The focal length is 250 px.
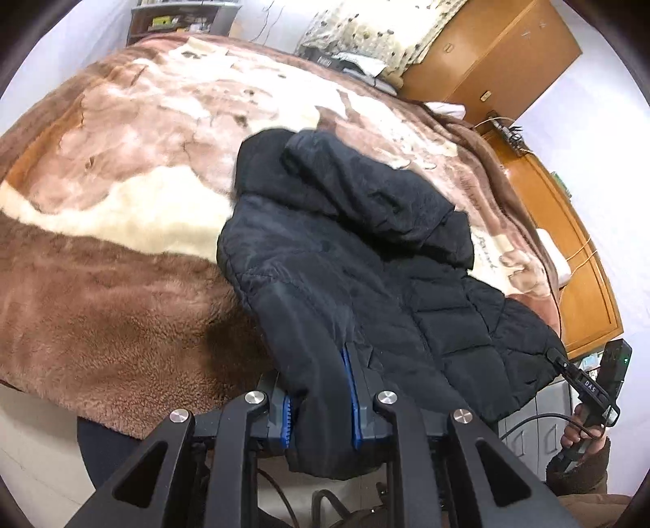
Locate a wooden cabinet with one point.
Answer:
[499, 57]

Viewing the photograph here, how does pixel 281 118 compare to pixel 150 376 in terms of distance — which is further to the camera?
pixel 281 118

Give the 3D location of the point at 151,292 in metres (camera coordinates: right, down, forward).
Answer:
(-0.179, 0.009, 0.217)

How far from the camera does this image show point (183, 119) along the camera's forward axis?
362 millimetres

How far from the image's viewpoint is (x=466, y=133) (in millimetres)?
879

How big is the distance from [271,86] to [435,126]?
89.5 centimetres

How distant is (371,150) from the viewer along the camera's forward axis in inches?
24.43

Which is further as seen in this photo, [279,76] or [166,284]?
[279,76]

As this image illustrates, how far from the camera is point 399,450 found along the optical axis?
0.06 meters

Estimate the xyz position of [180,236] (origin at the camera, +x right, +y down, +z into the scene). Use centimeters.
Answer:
(-18.3, -6.1, 28.3)

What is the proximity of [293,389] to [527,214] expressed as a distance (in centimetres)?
115.6

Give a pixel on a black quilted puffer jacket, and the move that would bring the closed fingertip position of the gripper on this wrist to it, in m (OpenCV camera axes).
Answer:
[365, 276], offset (0.039, -0.041, 0.093)

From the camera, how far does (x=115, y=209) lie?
0.24m

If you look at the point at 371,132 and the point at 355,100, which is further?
the point at 355,100

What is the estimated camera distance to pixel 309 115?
0.57 meters

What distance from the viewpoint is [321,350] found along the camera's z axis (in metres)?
0.09

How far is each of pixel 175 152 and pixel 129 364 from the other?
0.35m

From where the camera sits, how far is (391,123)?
85.0cm

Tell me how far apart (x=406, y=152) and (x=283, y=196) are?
0.72 m
